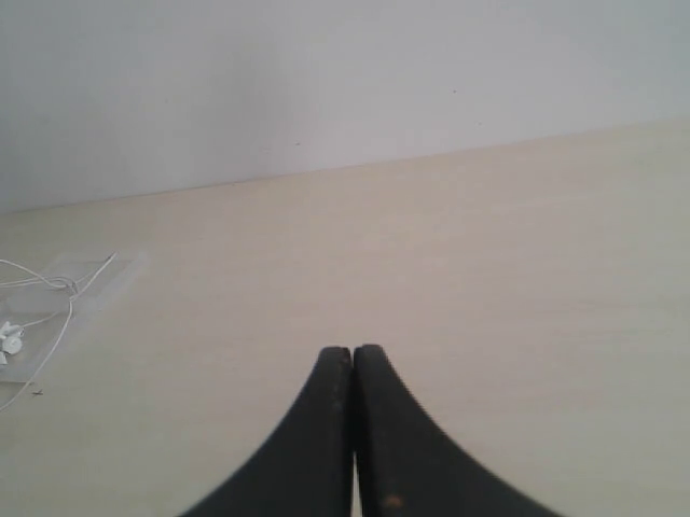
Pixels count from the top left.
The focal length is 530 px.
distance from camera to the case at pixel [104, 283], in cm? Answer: 55.9
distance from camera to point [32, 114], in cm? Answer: 71.9
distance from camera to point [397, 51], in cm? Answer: 64.8
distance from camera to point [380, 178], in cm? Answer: 68.1
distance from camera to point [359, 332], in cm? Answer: 42.6
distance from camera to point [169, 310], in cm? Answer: 49.8
